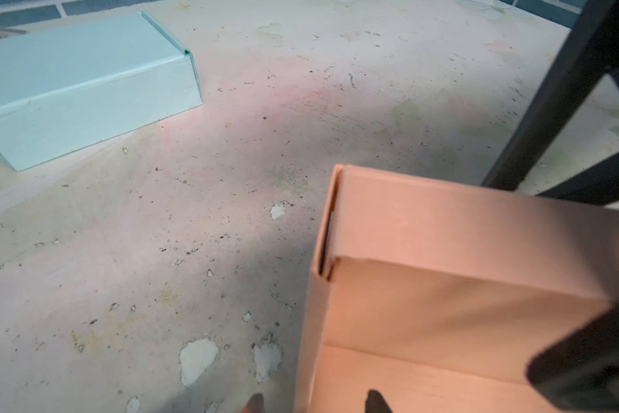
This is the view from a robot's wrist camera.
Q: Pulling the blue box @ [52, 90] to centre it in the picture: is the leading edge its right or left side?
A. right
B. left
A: A. right
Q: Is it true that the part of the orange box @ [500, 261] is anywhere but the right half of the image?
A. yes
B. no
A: B. no
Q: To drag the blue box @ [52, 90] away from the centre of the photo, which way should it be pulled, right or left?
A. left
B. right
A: A. left
